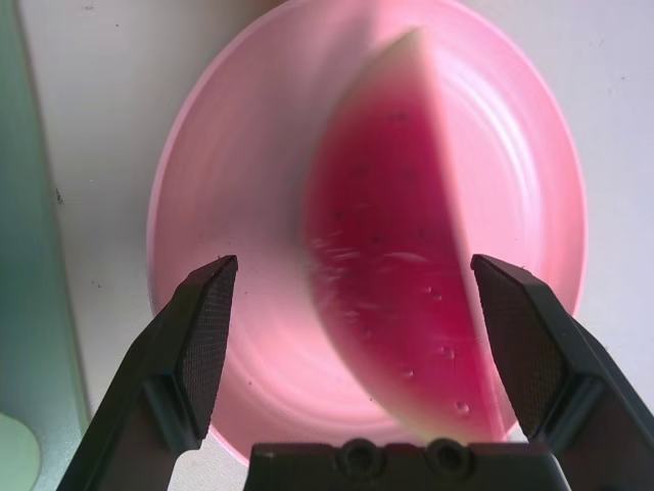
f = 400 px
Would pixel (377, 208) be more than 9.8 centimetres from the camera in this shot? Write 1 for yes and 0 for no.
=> 1
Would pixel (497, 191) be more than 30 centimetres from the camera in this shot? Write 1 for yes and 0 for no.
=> 0
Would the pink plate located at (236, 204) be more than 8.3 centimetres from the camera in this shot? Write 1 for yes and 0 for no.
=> 1
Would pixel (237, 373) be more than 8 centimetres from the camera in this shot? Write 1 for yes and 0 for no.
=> 1
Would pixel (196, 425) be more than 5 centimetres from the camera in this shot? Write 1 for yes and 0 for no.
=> 1
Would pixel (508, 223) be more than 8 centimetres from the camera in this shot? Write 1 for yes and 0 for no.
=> 1
